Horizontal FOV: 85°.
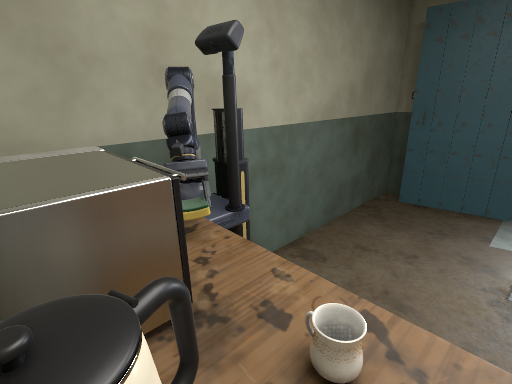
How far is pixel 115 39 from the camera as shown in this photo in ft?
4.177

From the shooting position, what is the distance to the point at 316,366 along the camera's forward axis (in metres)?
0.384

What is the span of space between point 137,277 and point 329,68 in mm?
2434

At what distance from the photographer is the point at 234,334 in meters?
0.464

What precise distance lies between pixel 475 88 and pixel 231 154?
113.11 inches

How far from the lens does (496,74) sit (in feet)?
8.604

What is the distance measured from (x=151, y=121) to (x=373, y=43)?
2424mm

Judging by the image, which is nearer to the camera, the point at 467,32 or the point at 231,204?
the point at 231,204

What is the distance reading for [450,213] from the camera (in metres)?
3.099

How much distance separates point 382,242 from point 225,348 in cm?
240.1

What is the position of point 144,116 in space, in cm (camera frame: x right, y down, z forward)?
(-56.8, -38.5, 143.4)

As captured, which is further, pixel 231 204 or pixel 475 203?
pixel 475 203

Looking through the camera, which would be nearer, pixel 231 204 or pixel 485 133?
pixel 231 204

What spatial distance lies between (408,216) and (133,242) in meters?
3.220

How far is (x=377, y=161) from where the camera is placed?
11.302 feet

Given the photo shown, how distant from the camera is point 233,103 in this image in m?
1.087

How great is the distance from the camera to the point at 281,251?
2409 millimetres

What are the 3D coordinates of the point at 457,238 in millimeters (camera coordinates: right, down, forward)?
(1832, 423, 2561)

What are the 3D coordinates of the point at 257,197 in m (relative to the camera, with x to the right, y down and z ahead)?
(0.011, 0.042, 2.133)

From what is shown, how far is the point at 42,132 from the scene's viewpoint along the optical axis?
1167mm

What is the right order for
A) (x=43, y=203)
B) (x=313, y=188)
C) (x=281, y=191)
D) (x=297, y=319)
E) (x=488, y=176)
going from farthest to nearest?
(x=488, y=176), (x=313, y=188), (x=281, y=191), (x=297, y=319), (x=43, y=203)

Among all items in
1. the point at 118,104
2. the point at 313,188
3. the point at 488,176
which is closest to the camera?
the point at 118,104

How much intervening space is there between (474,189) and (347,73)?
1.836 m
